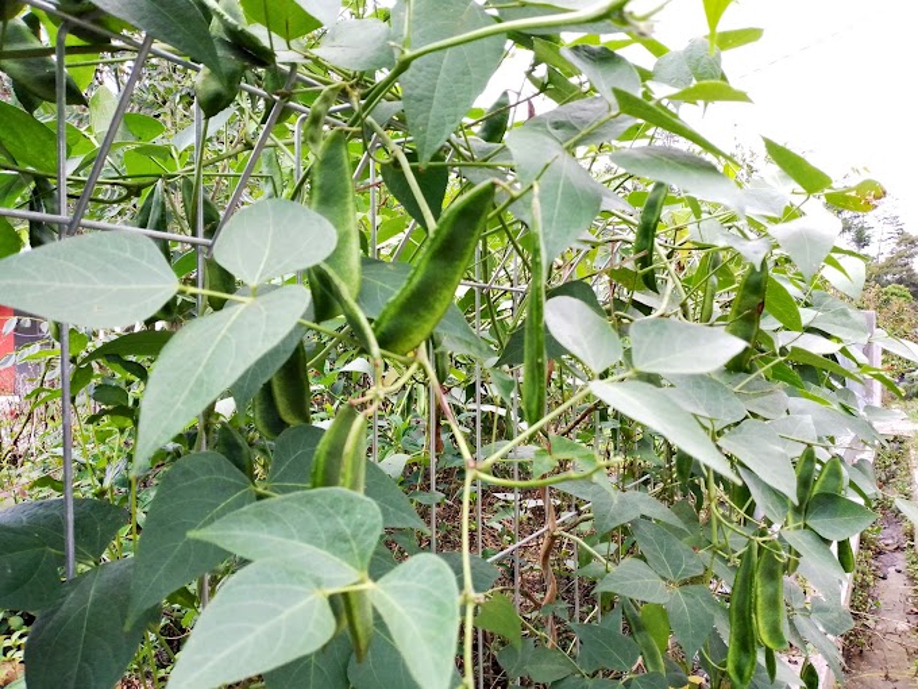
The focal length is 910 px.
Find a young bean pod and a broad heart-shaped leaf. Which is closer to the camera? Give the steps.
Young bean pod: at (340, 219), depth ~ 48.1 cm
Broad heart-shaped leaf: at (305, 532), depth ~ 35.3 cm
Comparison: 35.3 < 48.1
Closer: broad heart-shaped leaf
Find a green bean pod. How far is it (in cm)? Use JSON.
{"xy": [347, 474], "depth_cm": 38.7}
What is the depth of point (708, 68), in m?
0.613
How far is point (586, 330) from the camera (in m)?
0.503
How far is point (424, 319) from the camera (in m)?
0.455
